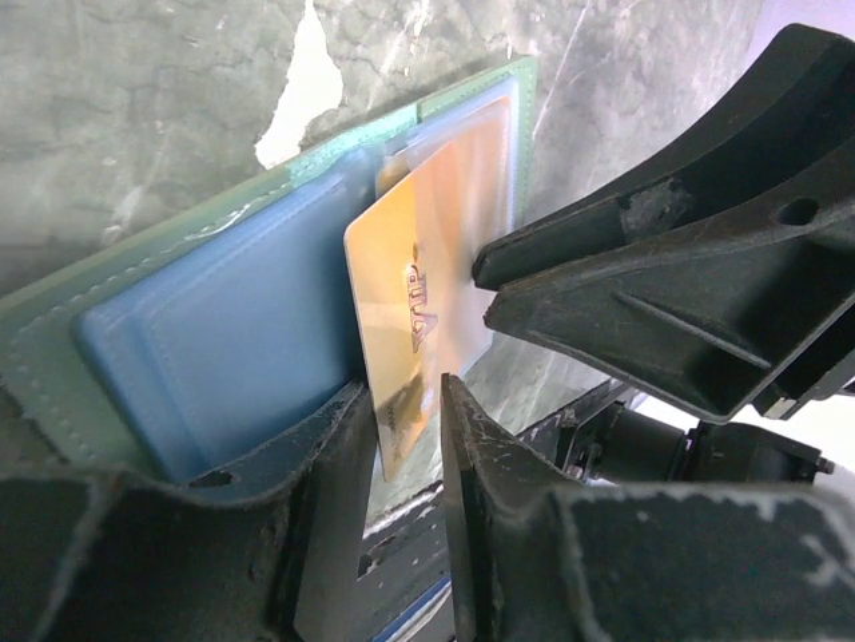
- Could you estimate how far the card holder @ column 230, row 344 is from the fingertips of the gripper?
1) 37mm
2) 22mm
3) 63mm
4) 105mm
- 3
